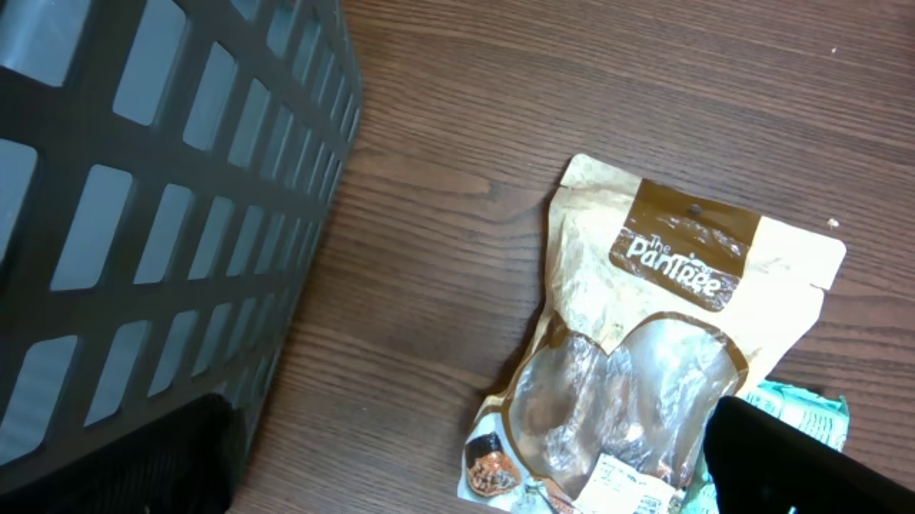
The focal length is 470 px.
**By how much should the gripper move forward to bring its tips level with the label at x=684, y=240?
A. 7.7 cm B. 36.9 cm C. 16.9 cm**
C

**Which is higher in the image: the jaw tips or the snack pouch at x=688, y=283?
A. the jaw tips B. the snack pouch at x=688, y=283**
B

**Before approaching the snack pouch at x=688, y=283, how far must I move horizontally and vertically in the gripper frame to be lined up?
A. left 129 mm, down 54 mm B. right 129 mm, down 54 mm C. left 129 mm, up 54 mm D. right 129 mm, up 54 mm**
B

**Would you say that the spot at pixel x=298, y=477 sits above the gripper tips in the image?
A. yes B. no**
B

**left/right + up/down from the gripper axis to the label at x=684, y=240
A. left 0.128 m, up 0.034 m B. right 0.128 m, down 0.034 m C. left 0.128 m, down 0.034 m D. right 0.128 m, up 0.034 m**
B

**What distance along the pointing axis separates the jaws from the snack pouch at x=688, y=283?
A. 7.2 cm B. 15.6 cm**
B

